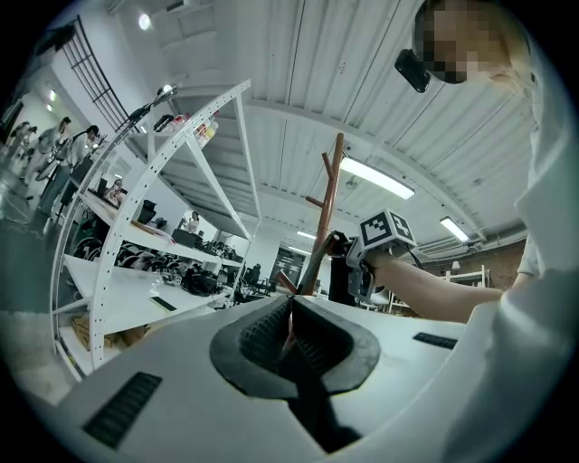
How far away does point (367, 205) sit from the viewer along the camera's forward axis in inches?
107.53

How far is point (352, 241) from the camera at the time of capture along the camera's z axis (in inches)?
10.63

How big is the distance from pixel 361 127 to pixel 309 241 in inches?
157.78

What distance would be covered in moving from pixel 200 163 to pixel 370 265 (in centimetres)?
74.9

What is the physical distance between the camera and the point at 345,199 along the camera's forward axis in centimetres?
281.3

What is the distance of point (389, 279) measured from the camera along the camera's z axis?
0.665 feet

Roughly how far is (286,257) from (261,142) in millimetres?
4043

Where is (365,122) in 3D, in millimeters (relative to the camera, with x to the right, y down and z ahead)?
(927, -1317, 1261)

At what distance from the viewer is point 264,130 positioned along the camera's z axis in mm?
1797

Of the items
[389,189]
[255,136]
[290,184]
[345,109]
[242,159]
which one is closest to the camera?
[242,159]

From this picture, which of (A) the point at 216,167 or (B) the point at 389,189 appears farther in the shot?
(B) the point at 389,189

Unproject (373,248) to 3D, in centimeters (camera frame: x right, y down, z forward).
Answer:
(15.2, 3.1, 22.3)

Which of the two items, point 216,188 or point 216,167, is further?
point 216,167

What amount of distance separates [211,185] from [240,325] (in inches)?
33.14

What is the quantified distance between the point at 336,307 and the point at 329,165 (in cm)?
45.0

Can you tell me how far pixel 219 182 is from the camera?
5.009 ft

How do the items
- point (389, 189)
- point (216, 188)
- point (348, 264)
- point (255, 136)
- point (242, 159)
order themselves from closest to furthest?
point (348, 264) < point (216, 188) < point (242, 159) < point (389, 189) < point (255, 136)

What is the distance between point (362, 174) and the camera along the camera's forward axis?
63.15 inches

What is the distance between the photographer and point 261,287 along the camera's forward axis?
5.04m

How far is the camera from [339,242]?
298 mm

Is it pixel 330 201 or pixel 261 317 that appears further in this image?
pixel 330 201

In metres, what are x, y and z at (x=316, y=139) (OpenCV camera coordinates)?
(0.391, -1.327, 1.739)

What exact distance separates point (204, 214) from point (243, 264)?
1069mm
